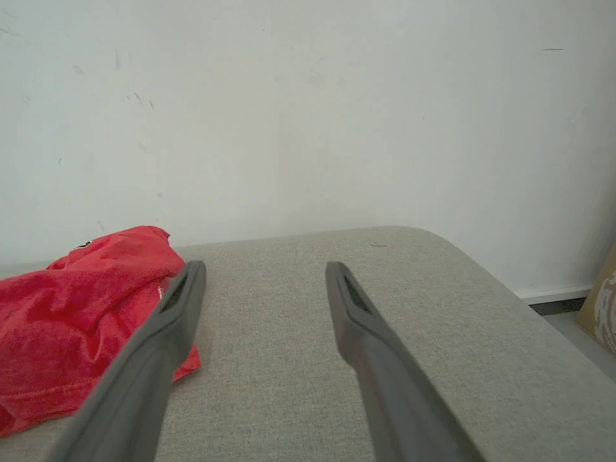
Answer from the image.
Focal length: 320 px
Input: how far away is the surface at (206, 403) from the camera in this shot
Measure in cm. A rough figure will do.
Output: Around 22 cm.
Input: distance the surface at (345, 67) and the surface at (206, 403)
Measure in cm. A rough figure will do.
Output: The distance is about 48 cm.
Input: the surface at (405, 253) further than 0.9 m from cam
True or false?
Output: False
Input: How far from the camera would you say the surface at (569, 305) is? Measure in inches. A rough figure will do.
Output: That's 31 in.
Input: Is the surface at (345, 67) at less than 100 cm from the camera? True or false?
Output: True
